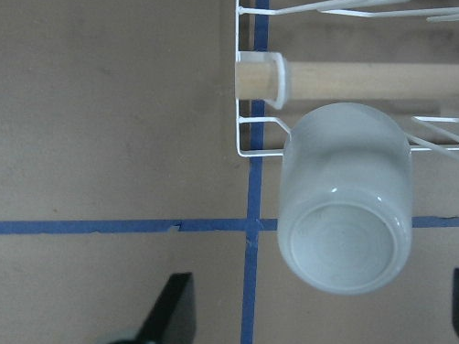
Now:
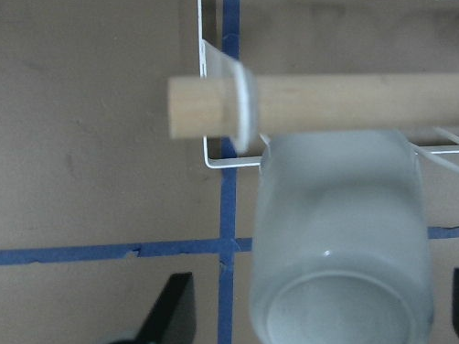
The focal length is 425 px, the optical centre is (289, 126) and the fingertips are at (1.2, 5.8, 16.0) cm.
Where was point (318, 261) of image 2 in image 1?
[328, 195]
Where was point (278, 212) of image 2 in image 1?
[299, 167]
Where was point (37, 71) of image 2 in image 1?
[107, 76]
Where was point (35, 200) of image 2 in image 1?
[99, 180]
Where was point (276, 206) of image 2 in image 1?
[298, 164]
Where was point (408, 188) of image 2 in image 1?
[396, 155]
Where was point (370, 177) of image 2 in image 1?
[367, 144]
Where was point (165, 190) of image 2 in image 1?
[203, 175]
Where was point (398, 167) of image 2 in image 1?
[389, 141]
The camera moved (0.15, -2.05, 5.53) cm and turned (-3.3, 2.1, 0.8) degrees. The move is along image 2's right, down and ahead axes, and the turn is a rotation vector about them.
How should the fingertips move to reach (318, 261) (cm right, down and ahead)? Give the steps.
In image 1: (328, 195)
Lens distortion: small
With the camera's turn undone = (328, 195) rotated by (3.3, -2.1, -0.8) degrees = (313, 169)
Shift in y = 169 - 261 = -92 px
Pixels from centre = 169 - 126 = 43 px
Depth = (focal length * move down - pixels from centre * move ahead) / shift = (425 * (-2.05) - 43 * 5.53) / (-92) = (-871.25 - 237.79) / (-92) = -1109.04 / (-92) = 12.1 cm
Right of the camera = (x - centre x) * depth / focal length = (318 - 289) * 12.1 / 425 = 0.8 cm
Down from the camera = (y - centre y) * depth / focal length = (261 - 126) * 12.1 / 425 = 3.8 cm
From the fingertips = (right, down, depth) - fingertips = (0.8, 3.8, 12.1) - (1.2, 5.8, 16.0) = (-0.4, -2.0, -3.9) cm
Between the fingers? no
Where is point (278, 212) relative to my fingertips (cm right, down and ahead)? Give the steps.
In image 1: (299, 167)
Lens distortion: small
With the camera's turn undone = (299, 167) rotated by (3.3, -2.1, -0.8) degrees = (284, 142)
Shift in y = 142 - 212 = -70 px
Pixels from centre = 142 - 126 = 16 px
Depth = (focal length * move down - pixels from centre * move ahead) / shift = (425 * (-2.05) - 16 * 5.53) / (-70) = (-871.25 - 88.48) / (-70) = -959.73 / (-70) = 13.7 cm
Right of the camera = (x - centre x) * depth / focal length = (278 - 289) * 13.7 / 425 = -0.4 cm
Down from the camera = (y - centre y) * depth / focal length = (212 - 126) * 13.7 / 425 = 2.8 cm
From the fingertips = (right, down, depth) - fingertips = (-0.4, 2.8, 13.7) - (1.2, 5.8, 16.0) = (-1.6, -3.0, -2.3) cm
Between the fingers? no
